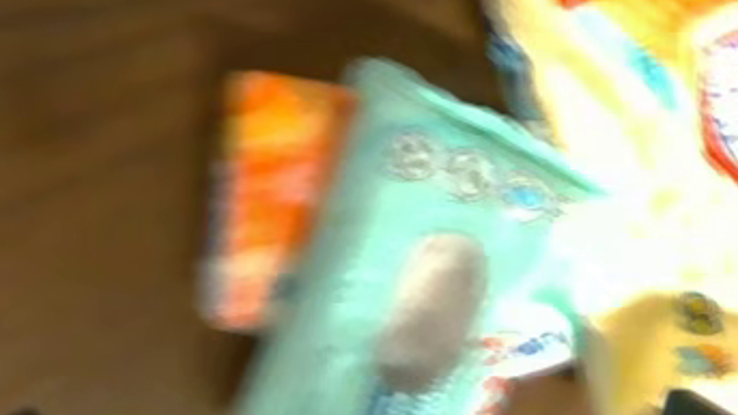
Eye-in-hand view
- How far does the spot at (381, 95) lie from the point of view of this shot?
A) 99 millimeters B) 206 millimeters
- B)
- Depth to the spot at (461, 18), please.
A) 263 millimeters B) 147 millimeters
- A)
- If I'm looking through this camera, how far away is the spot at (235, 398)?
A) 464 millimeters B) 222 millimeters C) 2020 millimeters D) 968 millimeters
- B)
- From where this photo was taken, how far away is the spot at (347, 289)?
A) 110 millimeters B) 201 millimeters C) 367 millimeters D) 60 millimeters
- B)
